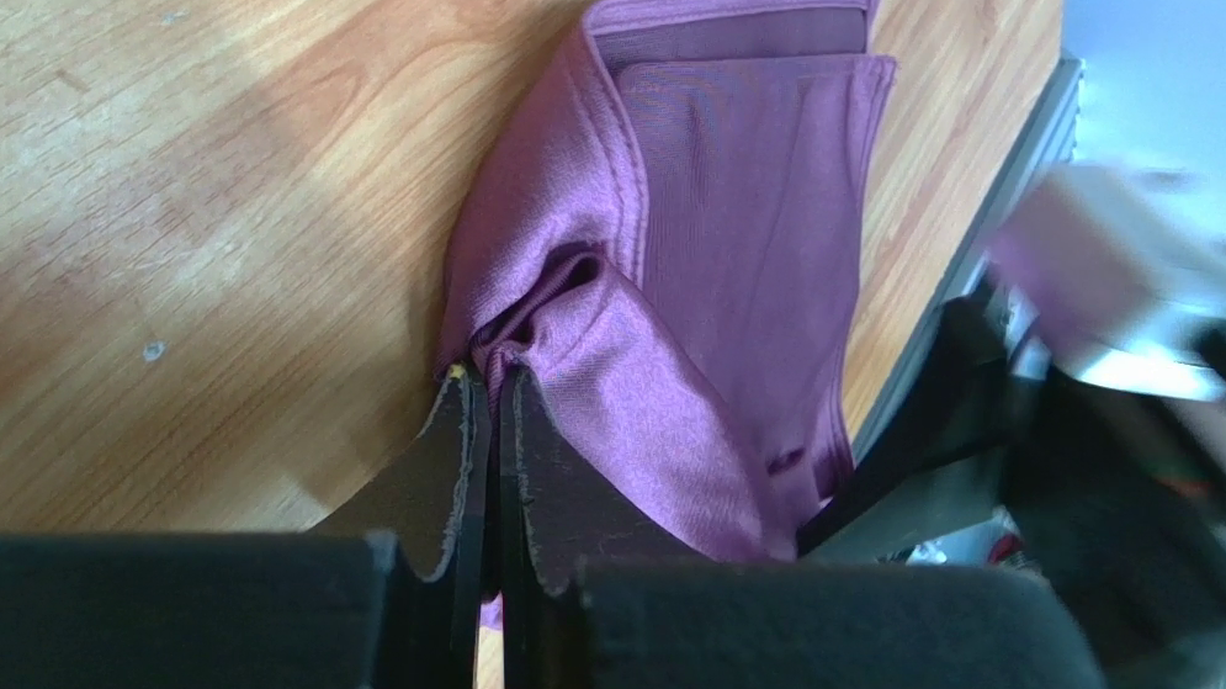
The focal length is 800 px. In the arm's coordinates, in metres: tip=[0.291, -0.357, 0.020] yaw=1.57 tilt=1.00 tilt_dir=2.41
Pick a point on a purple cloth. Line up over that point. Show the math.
Purple cloth: at (654, 263)
Spot straight below the gripper: (460, 377)
Gap right in the picture ≈ 0.060 m
Gap up in the picture ≈ 0.016 m
Picture right, in the arm's axes = (cos(yaw), sin(yaw)) = (cos(1.57), sin(1.57)) = (0.001, 1.000)
Picture up, in the arm's axes = (-sin(yaw), cos(yaw)) = (-1.000, 0.001)
Move = gap right · picture right + gap up · picture up = 0.060 · (0.001, 1.000) + 0.016 · (-1.000, 0.001) = (-0.016, 0.060) m
Target = tip + move = (0.291, -0.357) + (-0.016, 0.060) = (0.275, -0.297) m
Length of the move = √((-0.016)² + 0.060²) = 0.062 m
Lined up to begin with (within 0.02 m)? 0.062 ≥ 0.02, so no
